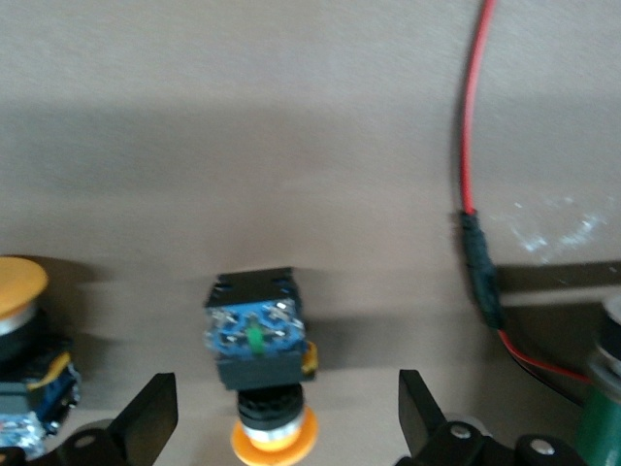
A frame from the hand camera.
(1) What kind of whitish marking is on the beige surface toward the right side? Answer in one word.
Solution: Smudge
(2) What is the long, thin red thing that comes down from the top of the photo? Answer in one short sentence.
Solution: It is a red electrical wire.
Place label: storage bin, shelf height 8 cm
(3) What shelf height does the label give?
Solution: 8 cm
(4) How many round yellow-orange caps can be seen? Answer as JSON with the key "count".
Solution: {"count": 2}
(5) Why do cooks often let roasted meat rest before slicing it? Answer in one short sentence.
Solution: Resting helps the meat keep more of its juices when it is cut.
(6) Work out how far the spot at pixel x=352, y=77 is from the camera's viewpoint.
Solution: About 0.137 metres
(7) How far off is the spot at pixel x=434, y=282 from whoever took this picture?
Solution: About 0.170 metres
